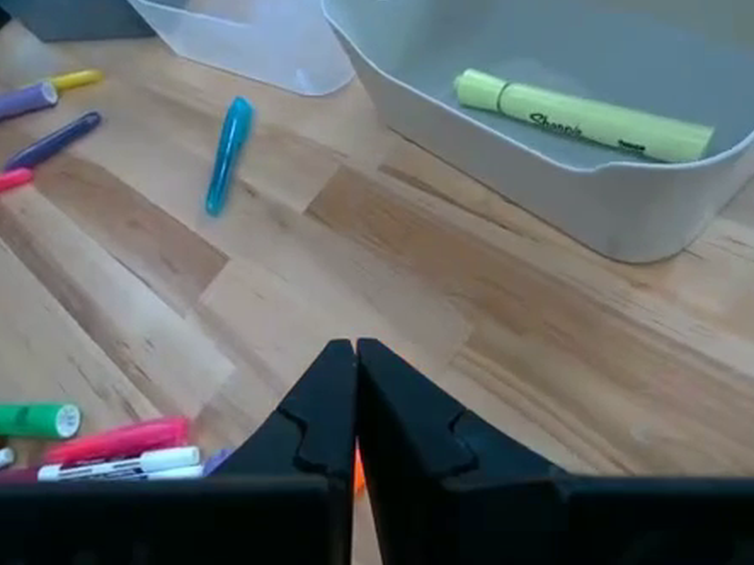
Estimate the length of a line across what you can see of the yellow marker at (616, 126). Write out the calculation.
Real size ≈ 11.7 cm
Edge pixels: (457, 88), (705, 148)
Size in pixels = √((705 − 457)² + (148 − 88)²) = 255 px
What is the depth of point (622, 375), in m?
0.217
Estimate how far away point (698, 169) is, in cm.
16.6
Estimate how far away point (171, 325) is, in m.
0.311
